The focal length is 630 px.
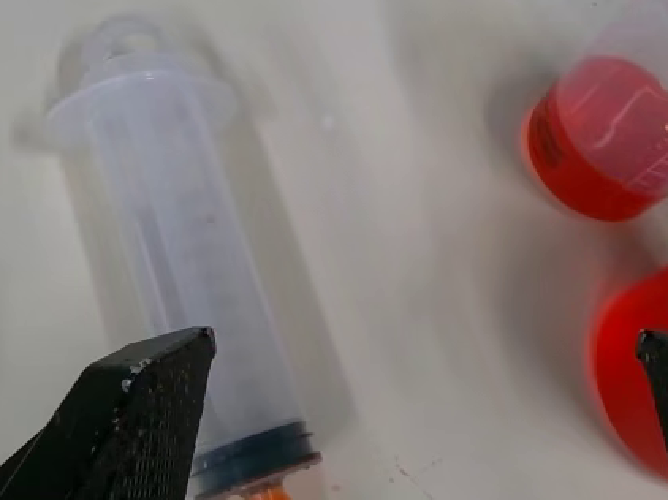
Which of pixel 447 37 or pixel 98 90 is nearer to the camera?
pixel 98 90

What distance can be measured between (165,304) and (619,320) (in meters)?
0.158

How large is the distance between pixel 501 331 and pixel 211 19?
0.162 metres

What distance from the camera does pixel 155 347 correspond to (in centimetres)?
8.8

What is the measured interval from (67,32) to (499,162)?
0.555 ft

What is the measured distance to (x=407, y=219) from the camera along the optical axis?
0.236 metres

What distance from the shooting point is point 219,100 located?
23.4 centimetres

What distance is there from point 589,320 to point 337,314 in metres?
0.103

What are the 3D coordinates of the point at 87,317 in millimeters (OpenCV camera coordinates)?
(-72, 20, 187)

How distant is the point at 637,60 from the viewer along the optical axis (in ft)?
0.715

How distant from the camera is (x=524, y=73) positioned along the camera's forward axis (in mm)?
288

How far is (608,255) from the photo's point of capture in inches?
10.01

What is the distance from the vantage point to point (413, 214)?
23.8cm

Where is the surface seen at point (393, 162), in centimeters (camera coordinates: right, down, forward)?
(2.3, -3.3, 24.6)

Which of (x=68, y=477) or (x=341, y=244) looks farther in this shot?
(x=341, y=244)

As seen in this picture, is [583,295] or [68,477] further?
[583,295]

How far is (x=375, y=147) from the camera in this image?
247 mm

